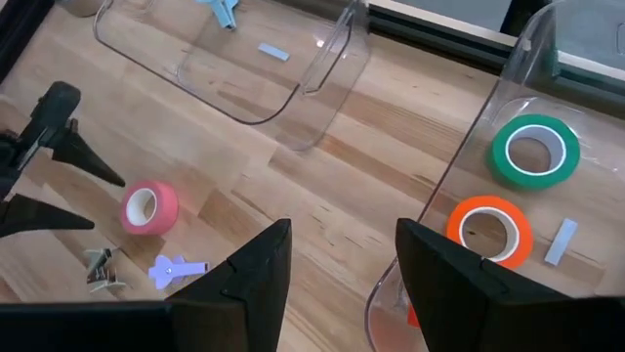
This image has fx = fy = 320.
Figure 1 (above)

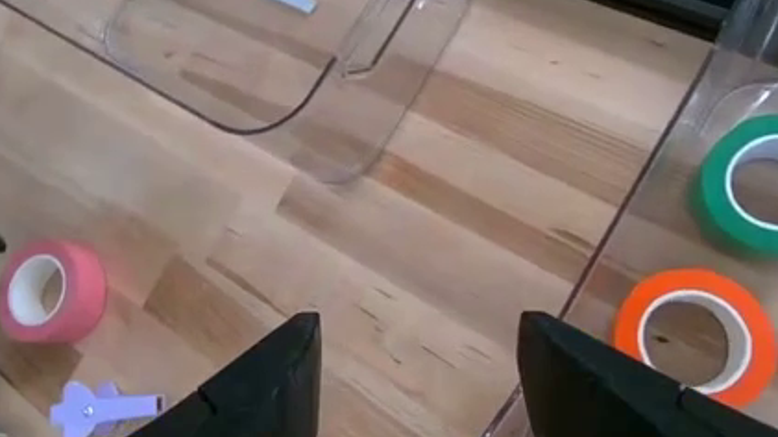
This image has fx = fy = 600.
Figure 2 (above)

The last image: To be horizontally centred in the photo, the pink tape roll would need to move right.
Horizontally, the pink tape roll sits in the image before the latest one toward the left.
